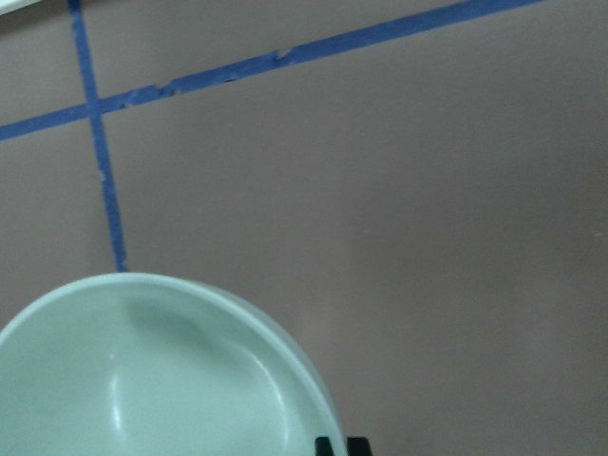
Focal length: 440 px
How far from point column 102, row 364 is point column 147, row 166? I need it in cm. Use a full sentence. From point column 147, row 166 to point column 102, row 364 it is 13.4 cm.
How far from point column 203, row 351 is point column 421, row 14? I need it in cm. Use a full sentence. From point column 421, row 14 to point column 203, row 351 it is 20.3 cm.
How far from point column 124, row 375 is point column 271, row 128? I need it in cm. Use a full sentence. From point column 271, row 128 to point column 124, row 375 it is 15.2 cm.
